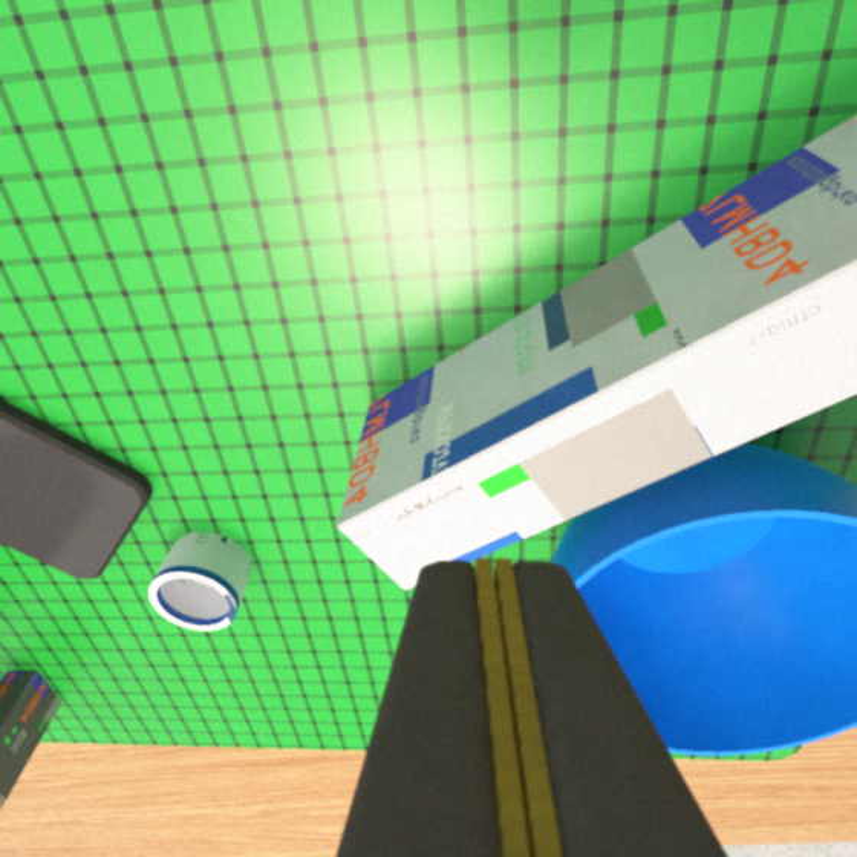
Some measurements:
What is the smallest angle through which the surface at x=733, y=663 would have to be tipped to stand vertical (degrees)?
about 21 degrees

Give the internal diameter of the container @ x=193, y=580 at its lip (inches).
about 1.2 inches

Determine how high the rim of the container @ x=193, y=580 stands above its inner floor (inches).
about 0.8 inches

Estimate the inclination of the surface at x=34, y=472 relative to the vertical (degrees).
about 90 degrees

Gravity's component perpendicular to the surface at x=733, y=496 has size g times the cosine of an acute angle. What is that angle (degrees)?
about 86 degrees

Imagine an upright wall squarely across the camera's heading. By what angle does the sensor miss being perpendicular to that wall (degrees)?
about 36 degrees

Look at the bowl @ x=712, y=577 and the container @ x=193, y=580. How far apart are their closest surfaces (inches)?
about 4.9 inches

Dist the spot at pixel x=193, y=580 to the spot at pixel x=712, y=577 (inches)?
about 8.7 inches

